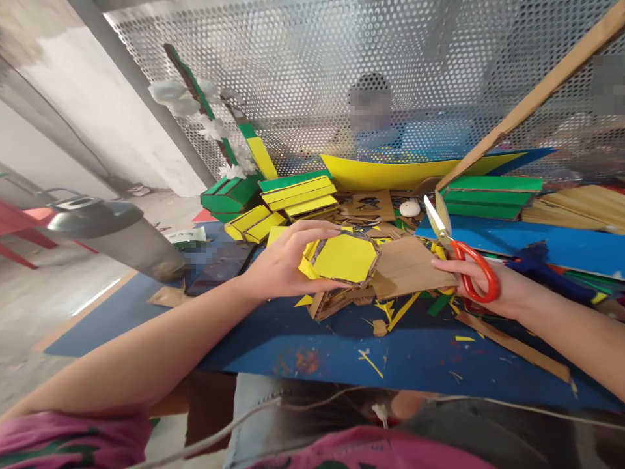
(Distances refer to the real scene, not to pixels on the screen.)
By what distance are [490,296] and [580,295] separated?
17.7 cm

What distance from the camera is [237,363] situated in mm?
283

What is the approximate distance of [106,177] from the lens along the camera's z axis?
3.149m

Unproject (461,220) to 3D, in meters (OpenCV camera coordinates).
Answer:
(0.354, -0.046, 0.443)

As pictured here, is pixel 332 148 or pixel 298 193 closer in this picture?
pixel 298 193

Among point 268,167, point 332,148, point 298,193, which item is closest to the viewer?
point 298,193

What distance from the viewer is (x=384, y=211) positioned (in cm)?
51.2

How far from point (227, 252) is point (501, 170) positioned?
674mm

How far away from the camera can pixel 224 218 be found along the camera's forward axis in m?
0.543

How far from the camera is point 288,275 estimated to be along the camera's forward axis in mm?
255

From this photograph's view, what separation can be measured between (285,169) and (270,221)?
0.397 m

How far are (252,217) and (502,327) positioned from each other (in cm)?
50.9

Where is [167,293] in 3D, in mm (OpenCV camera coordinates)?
(-252, 139, 398)

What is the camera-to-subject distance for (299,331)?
0.299 meters

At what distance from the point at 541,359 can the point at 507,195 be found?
1.163 ft

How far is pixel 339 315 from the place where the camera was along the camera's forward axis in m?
0.307

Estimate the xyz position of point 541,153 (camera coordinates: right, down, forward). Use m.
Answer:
(0.415, -0.197, 0.322)

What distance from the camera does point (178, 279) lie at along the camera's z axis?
1.424 ft

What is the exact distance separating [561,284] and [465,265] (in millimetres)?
184

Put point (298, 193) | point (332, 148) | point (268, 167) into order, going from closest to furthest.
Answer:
point (298, 193)
point (268, 167)
point (332, 148)

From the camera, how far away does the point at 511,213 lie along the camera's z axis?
15.46 inches
